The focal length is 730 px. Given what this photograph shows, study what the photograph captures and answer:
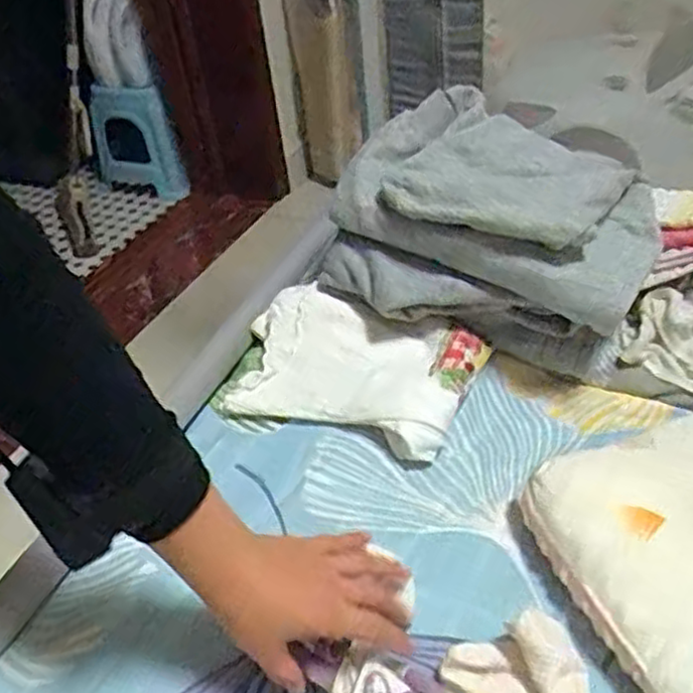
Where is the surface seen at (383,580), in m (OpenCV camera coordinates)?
(0.026, 0.165, 0.506)

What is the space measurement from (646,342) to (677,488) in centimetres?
18.3

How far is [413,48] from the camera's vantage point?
884mm

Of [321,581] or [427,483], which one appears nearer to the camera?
[321,581]

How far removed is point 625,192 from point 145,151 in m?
1.662

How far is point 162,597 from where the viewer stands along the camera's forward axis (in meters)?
0.560

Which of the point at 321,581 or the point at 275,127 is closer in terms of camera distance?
the point at 321,581

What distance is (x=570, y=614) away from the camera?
518mm

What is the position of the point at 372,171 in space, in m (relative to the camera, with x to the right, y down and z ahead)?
(0.024, -0.162, 0.686)

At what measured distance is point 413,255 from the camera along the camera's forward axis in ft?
2.169

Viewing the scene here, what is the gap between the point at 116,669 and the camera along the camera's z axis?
1.666 ft

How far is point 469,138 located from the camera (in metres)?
0.696

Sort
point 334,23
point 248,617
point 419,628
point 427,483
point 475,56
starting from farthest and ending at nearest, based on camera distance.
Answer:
1. point 334,23
2. point 475,56
3. point 427,483
4. point 419,628
5. point 248,617

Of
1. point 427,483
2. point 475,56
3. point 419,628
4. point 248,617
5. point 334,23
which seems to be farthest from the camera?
point 334,23

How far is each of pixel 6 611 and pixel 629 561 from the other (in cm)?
42.9

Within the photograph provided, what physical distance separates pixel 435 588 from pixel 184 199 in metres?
1.700

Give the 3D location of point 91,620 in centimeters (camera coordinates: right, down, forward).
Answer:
(-18.9, 20.3, 53.3)

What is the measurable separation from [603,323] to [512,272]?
91mm

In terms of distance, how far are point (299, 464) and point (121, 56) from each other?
67.03 inches

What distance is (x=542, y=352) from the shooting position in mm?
684

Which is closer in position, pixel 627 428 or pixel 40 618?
pixel 40 618

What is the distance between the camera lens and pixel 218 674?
0.500m

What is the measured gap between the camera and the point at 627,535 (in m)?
0.519
